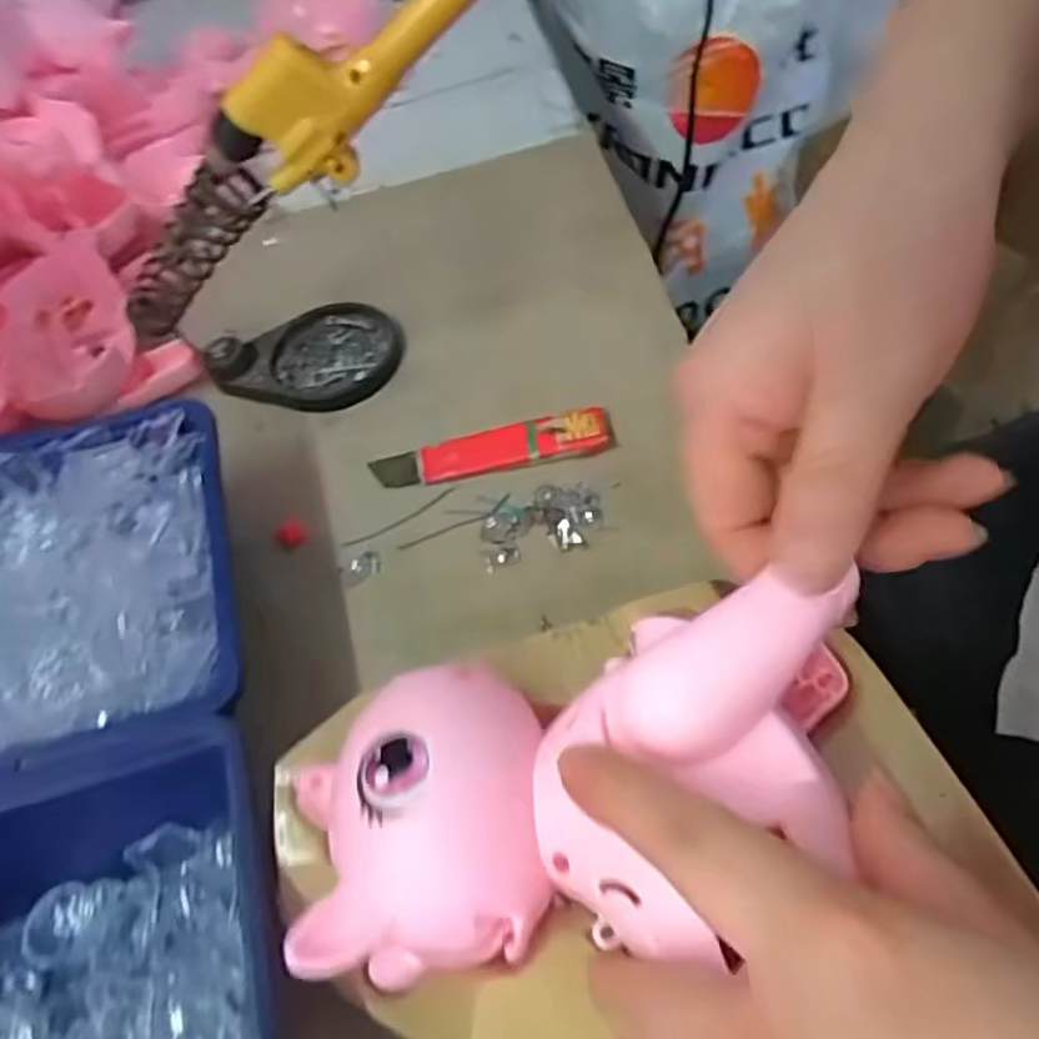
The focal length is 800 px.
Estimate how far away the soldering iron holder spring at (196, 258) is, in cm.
35.7
